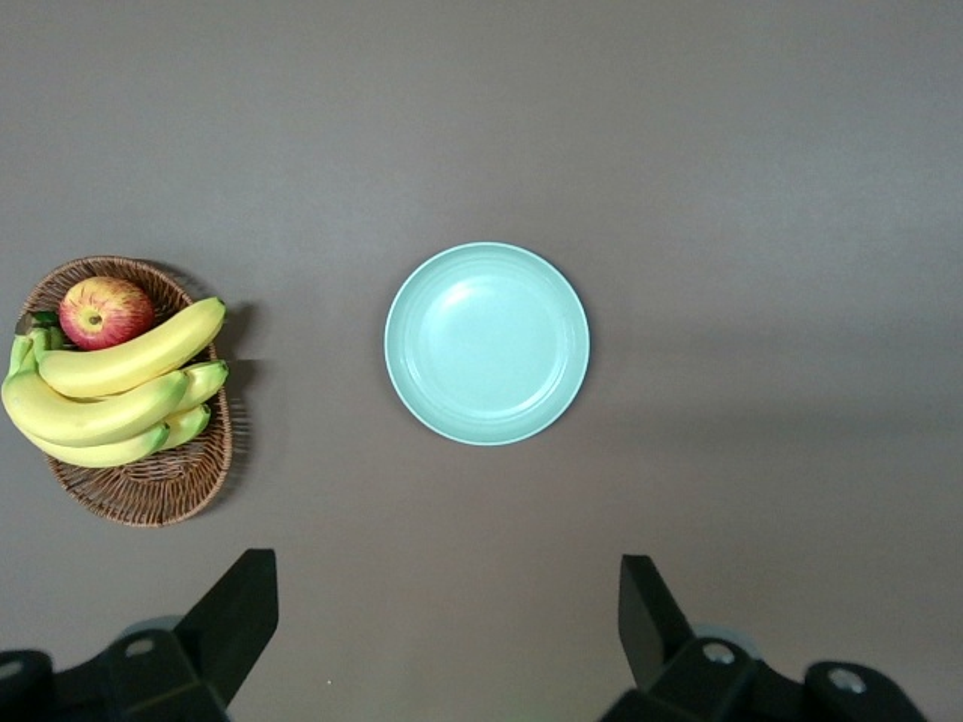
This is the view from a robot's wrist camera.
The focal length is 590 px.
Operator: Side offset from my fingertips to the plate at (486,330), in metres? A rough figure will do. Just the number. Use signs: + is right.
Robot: 0.01
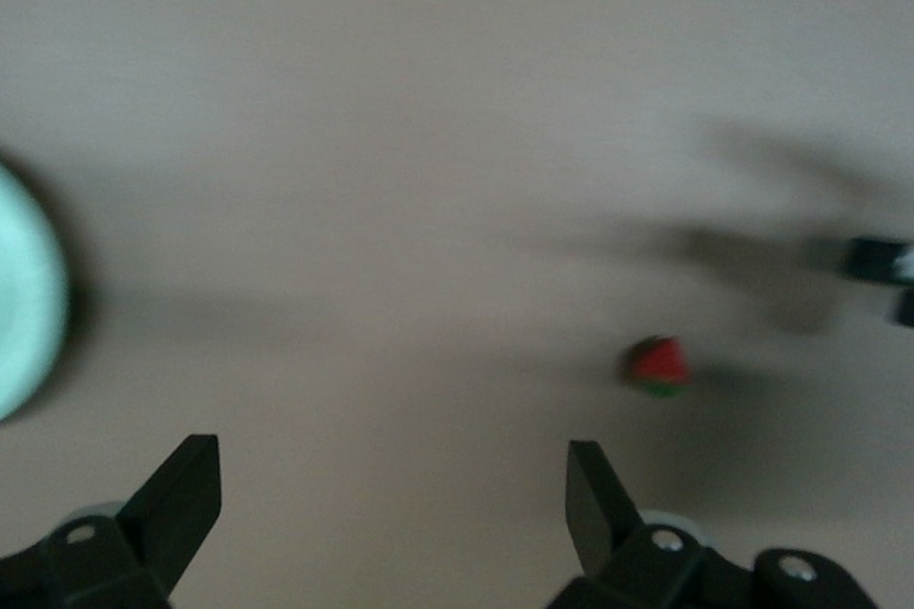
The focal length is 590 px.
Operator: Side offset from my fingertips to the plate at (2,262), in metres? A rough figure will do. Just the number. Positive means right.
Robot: -0.25
